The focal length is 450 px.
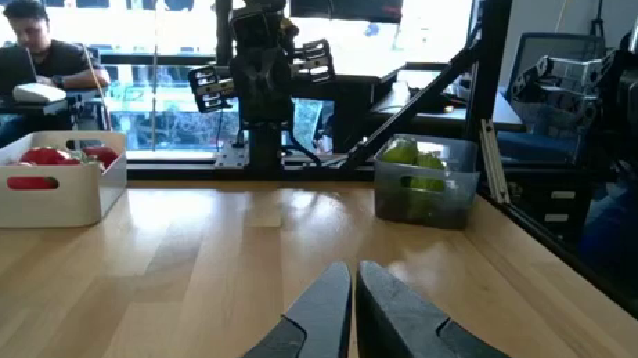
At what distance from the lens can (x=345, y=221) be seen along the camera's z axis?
617mm

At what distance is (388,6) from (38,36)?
2.012 m

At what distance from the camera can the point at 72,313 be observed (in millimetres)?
391

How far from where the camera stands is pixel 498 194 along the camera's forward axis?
724mm

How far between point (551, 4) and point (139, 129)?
10.557 ft

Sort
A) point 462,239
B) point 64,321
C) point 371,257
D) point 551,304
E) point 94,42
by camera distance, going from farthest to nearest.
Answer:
point 94,42 > point 462,239 > point 371,257 > point 551,304 > point 64,321

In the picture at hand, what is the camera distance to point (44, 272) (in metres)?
0.455

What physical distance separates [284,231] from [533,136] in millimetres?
675

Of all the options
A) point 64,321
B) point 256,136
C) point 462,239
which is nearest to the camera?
point 64,321

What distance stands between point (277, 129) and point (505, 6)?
41.0 centimetres

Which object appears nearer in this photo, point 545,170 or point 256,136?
point 256,136

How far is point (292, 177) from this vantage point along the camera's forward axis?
780mm

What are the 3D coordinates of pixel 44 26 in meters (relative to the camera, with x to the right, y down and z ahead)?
(-1.479, -0.819, 2.420)

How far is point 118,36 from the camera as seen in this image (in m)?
3.333

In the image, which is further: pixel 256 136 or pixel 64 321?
pixel 256 136

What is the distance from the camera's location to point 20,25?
2.362 meters

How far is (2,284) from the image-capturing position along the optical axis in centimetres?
43.1

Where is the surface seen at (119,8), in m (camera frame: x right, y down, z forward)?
(-1.450, -1.234, 3.282)

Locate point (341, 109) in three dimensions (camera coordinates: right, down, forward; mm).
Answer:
(54, -167, 1104)

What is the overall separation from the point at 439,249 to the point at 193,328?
0.310 m

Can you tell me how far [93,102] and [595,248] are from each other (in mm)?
2759

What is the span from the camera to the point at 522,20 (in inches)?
132.66

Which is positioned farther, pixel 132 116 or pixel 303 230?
pixel 132 116
